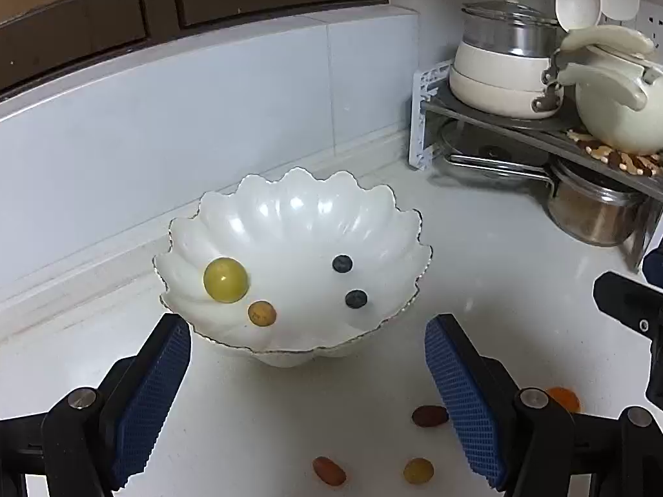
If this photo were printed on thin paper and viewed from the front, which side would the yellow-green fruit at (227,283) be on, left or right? left
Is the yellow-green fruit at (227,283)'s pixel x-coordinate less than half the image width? yes
